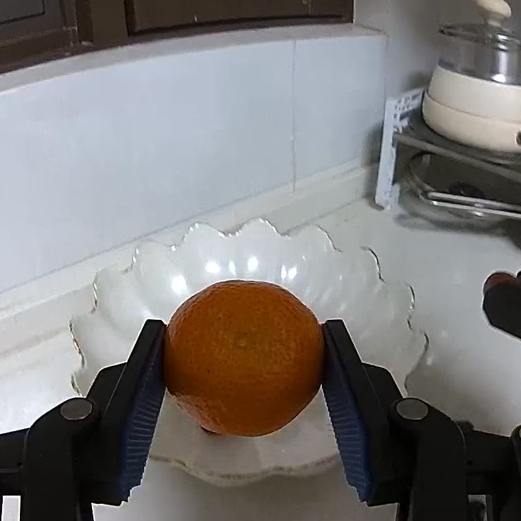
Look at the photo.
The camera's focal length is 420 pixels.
Looking at the white scalloped bowl located at (344, 287) and the orange located at (246, 345), what sits nearer the lens is the orange.
Width-wise, the orange located at (246, 345) comes in at 0.041 meters.
